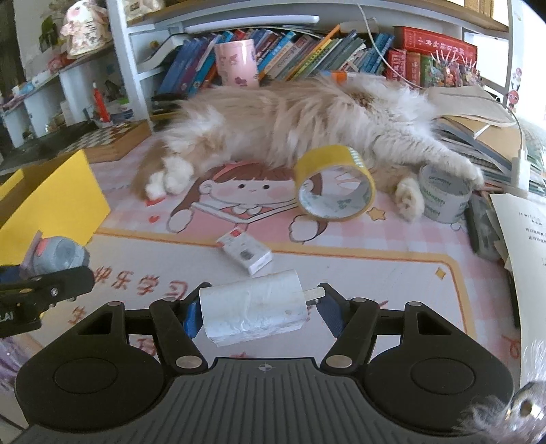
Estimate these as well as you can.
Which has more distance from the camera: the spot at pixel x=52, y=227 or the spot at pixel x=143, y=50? The spot at pixel x=143, y=50 is further away.
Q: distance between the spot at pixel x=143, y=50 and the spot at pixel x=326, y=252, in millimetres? Around 724mm.
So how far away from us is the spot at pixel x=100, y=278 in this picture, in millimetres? It's about 259mm away.
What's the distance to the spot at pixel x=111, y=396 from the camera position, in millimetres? The depth is 39mm.
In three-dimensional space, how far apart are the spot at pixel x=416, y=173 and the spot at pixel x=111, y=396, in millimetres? They're about 370mm apart.
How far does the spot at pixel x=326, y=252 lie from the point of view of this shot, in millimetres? Roughly 260mm.
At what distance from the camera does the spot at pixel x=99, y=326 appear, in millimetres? I'd estimate 69mm.
